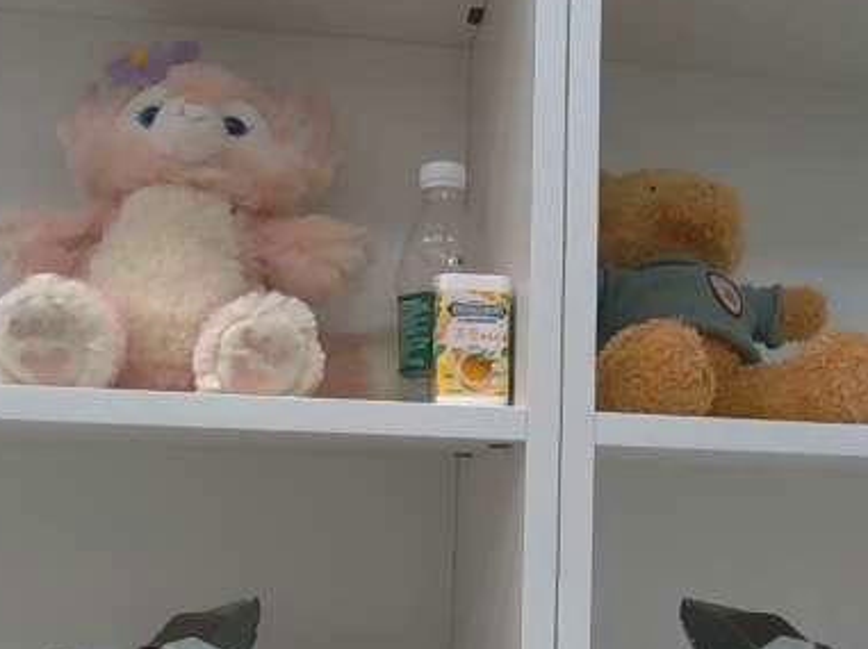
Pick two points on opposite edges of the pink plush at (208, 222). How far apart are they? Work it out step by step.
True span ≈ 21.9 cm
Opposite edges: (15, 214), (359, 229)
Span in pixels = √((359 − 15)² + (229 − 214)²) = 344 px
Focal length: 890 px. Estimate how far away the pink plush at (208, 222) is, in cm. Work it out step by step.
Distance from the camera = focal length × true span / span in pixels = 890 × 21.9 / 344 = 56.7 cm
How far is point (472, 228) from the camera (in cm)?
61.9
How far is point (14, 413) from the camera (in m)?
0.446
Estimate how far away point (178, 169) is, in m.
0.582
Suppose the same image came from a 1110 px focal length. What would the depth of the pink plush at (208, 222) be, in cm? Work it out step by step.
Distance from the camera = focal length × true span / span in pixels = 1110 × 21.9 / 344 = 70.7 cm
